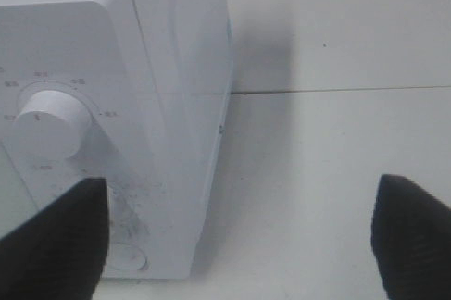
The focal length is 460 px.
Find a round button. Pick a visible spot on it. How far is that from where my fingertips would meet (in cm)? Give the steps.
Where the fingertips would meet: at (241, 209), depth: about 12.0 cm
Round button: at (50, 128), depth: about 24.9 cm
Ahead = object depth - fingertip depth = 24.9 - 12.0 = 12.9 cm
Right of the fingertips: about -10.2 cm
Down from the fingertips: about -1.1 cm
Total distance = sqrt(ahead^2 + right^2 + down^2) = sqrt(12.9^2 + (-10.2)^2 + (-1.1)^2) = 16.5 cm
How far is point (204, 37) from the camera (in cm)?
41.8
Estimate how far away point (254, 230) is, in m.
0.407
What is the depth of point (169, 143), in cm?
30.8
